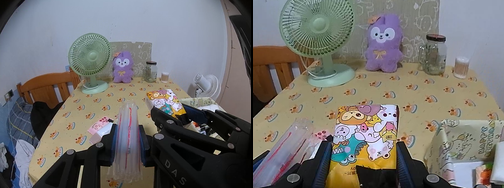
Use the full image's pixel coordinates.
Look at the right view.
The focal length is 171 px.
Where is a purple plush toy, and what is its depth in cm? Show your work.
Pixel: (383, 47)
Endpoints: (367, 43), (401, 43)
Apparent size = 401 − 367 = 34 px
Physical size ≈ 12.3 cm
Distance from the camera = focal length × physical size / apparent size = 171 × 12.3 / 34 = 61.9 cm
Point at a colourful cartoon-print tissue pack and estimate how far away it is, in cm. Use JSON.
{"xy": [364, 139], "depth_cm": 11.7}
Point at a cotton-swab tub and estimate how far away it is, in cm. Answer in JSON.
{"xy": [461, 67], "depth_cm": 53.5}
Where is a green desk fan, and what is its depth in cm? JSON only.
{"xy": [319, 34], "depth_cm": 42.6}
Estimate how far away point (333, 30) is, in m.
0.442
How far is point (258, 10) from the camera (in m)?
0.673
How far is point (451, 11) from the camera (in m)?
0.540
